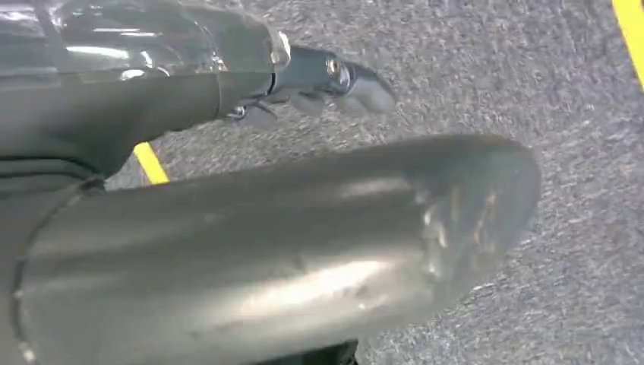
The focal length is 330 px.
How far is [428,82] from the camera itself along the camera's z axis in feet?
1.81

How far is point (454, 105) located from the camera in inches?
21.94

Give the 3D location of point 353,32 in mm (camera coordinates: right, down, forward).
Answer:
(44, -252, 538)

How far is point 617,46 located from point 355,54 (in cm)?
42.9

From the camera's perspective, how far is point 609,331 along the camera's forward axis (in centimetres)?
63.0

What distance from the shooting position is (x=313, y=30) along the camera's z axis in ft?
1.77

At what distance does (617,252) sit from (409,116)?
0.47 m

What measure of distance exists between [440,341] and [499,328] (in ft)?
0.39

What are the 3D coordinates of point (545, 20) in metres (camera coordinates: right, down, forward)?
(0.355, -0.265, 0.523)

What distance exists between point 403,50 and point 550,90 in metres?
0.26

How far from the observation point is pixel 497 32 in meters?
0.53

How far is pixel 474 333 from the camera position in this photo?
0.65 meters

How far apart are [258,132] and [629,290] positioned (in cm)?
75.7

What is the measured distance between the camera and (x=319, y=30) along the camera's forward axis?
53.9cm

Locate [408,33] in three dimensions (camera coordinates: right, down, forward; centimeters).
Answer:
(13.4, -24.8, 53.4)

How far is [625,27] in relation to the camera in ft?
1.71

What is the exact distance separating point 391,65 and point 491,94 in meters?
0.18

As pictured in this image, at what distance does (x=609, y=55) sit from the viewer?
0.53 m
